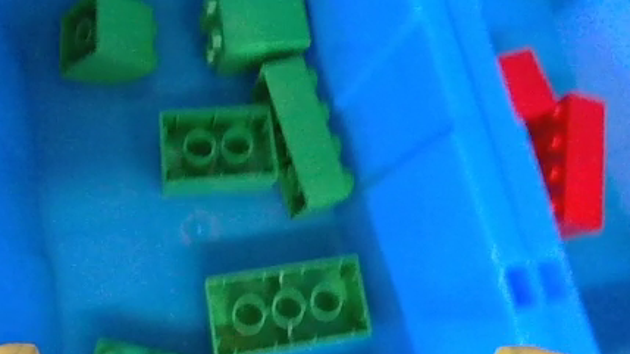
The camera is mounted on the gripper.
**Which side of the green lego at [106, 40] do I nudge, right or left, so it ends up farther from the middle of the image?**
right

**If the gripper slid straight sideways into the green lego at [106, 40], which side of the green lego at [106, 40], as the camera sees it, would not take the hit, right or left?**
left

